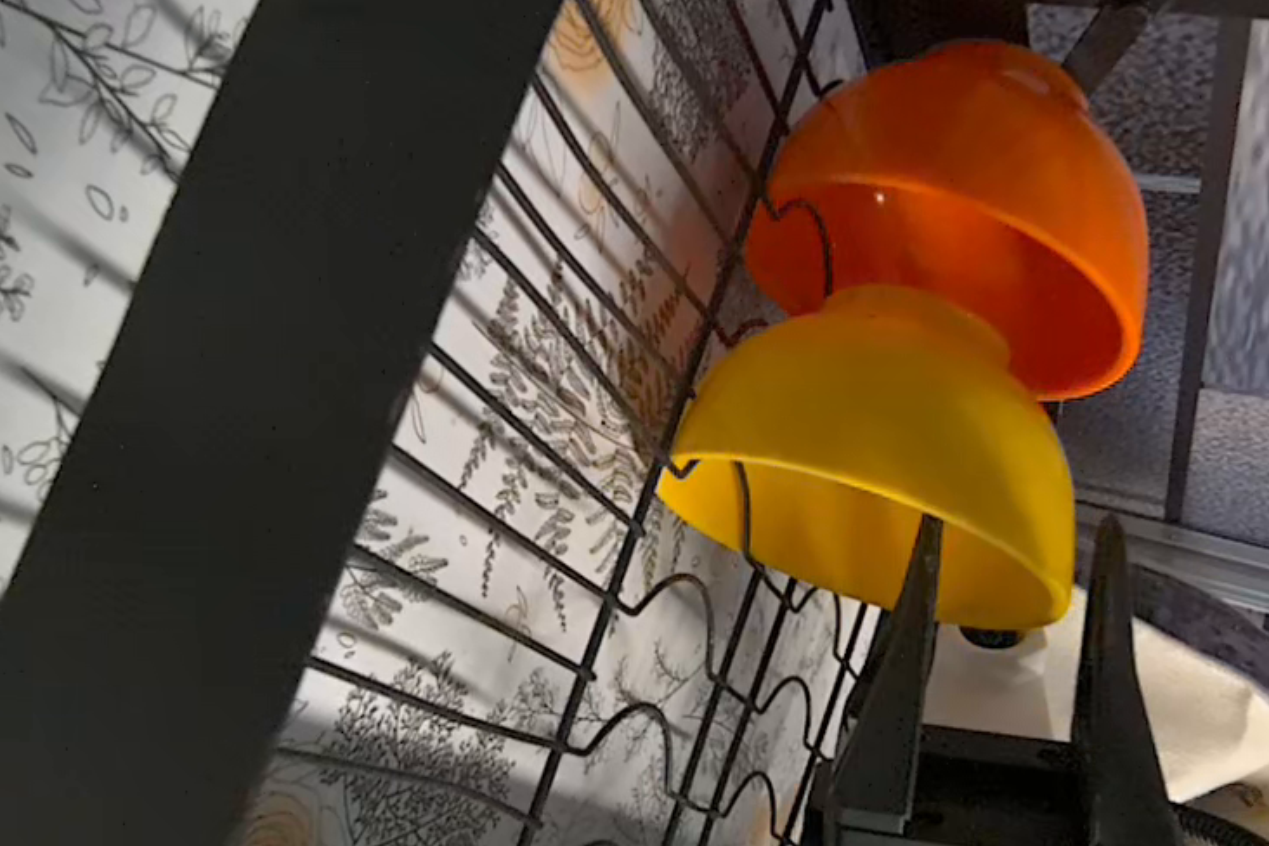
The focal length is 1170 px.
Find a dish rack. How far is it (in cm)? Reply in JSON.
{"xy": [349, 276], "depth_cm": 13.4}
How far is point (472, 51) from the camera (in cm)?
13.6
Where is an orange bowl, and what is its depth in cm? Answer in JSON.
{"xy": [950, 182], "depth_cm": 26.3}
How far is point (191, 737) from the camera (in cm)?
12.5
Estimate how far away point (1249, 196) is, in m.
0.498
